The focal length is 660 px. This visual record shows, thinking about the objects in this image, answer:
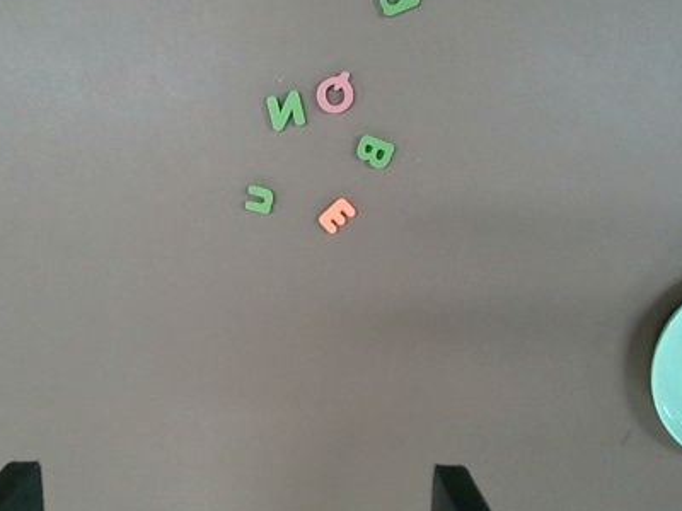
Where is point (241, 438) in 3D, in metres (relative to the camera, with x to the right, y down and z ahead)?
(-0.102, 0.186, 0.666)

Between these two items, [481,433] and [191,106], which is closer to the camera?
[191,106]

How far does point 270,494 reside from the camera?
0.68m

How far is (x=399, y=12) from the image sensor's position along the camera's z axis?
23.41 inches

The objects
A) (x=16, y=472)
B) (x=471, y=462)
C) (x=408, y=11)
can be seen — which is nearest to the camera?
(x=16, y=472)

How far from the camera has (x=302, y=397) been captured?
0.66 m

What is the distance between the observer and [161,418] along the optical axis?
658mm

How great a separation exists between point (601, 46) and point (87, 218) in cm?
49.9

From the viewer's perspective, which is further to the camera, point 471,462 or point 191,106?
point 471,462

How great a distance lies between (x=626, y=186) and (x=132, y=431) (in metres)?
0.54

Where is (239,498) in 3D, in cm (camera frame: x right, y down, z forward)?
(-10.6, 25.2, 67.8)

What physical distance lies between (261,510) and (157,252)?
0.949 ft

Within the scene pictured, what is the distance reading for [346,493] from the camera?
0.68 metres

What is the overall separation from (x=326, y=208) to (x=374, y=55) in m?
0.15

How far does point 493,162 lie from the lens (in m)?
0.63

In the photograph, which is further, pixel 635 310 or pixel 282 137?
pixel 635 310

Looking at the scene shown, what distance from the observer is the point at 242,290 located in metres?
0.64

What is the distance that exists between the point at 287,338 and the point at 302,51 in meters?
0.27

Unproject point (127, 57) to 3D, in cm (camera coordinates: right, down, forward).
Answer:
(-19.7, -18.3, 59.0)

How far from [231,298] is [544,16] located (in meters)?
0.39

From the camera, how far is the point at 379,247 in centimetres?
63.7

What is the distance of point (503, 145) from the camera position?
625mm

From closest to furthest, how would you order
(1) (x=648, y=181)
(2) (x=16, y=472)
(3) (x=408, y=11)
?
(2) (x=16, y=472) → (3) (x=408, y=11) → (1) (x=648, y=181)
